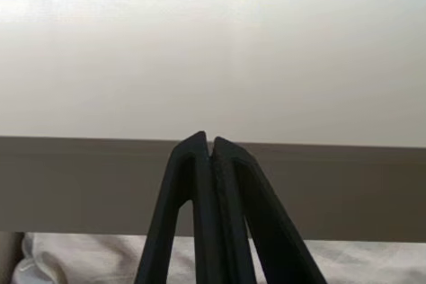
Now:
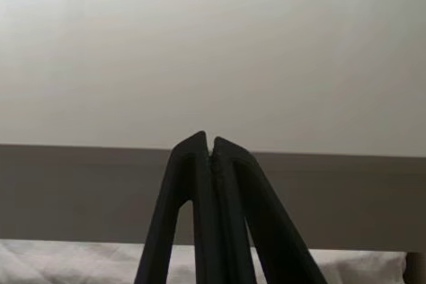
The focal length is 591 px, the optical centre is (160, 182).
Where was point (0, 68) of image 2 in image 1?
[358, 73]
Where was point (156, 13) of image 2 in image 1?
out of view
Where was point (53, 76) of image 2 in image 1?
[416, 81]
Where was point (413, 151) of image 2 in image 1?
out of view
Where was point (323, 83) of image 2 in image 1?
out of view
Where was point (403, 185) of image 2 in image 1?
out of view
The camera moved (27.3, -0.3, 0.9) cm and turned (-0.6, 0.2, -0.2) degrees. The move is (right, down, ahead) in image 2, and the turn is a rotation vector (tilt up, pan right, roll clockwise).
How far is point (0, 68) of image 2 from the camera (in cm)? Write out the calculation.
Match in image 1: (358, 73)
Lens distortion: small
With the camera's turn undone = (358, 73) rotated by (0.6, -0.2, 0.2) degrees = (356, 67)
Shift in x = 356 − 0 = 356 px
Pixels from centre = 356 − 160 = 196 px
Depth = (focal length × move right − pixels from centre × move ahead) / shift = (591 × 27.3 − 196 × 0.9) / 356 = (16134.3 − 176.4) / 356 = 15957.9 / 356 = 44.8 cm
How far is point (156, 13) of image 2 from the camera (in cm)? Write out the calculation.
Match in image 1: out of view, so can't triangulate
Depth ≈ 51.2 cm
